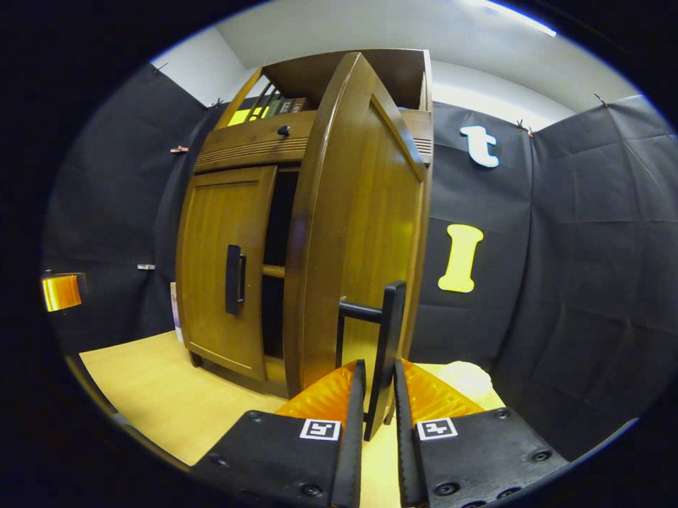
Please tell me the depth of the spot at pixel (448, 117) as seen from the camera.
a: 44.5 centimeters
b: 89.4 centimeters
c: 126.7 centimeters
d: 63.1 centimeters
b: 89.4 centimeters
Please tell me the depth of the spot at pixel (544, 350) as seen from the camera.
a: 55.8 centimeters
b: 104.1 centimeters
a: 55.8 centimeters
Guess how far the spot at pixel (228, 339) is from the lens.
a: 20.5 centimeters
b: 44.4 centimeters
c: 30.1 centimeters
b: 44.4 centimeters
